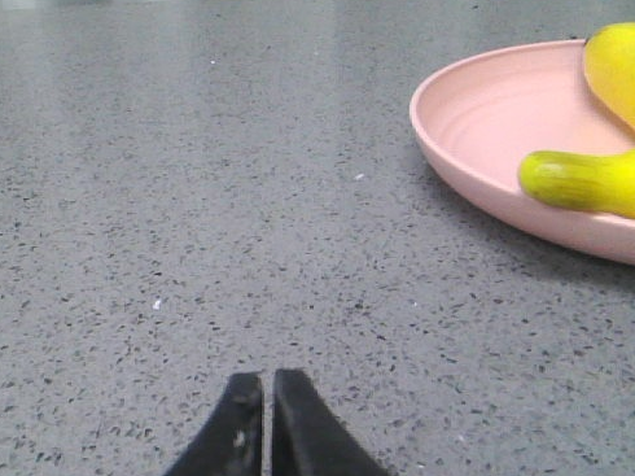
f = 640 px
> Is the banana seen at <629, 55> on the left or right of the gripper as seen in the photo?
Right, no doubt.
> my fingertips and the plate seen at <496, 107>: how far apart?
Distance is 27.1 centimetres.
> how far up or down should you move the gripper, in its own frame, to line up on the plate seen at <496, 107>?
You'd move 3.3 centimetres up.
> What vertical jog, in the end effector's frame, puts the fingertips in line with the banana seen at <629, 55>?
Shift 5.9 centimetres up.
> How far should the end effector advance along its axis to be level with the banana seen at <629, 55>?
Estimated 20.2 centimetres.
